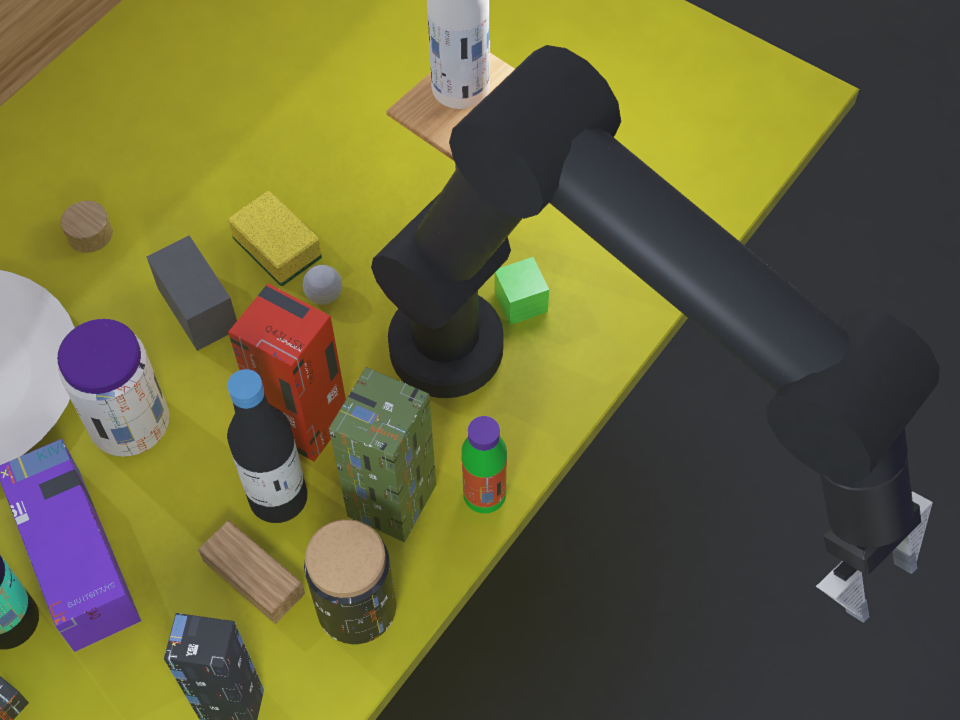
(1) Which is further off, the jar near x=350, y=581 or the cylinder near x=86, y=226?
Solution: cylinder
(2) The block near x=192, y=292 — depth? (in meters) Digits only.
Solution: 1.55
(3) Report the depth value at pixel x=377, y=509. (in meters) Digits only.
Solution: 1.43
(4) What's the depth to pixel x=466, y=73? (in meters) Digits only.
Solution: 1.40
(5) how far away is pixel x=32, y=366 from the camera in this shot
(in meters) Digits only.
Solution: 1.57
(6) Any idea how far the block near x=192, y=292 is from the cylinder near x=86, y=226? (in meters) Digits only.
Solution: 0.18
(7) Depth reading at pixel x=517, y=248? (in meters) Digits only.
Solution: 1.65
